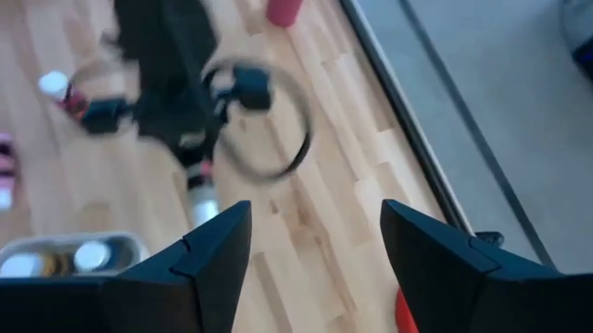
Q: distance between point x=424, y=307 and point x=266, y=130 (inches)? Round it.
About 17 inches
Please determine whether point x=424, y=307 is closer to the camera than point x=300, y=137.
Yes
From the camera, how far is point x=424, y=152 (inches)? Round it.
About 21 inches
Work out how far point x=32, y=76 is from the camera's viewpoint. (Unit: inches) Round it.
About 17 inches
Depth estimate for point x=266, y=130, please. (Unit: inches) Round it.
About 20 inches
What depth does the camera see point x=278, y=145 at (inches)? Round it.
About 20 inches
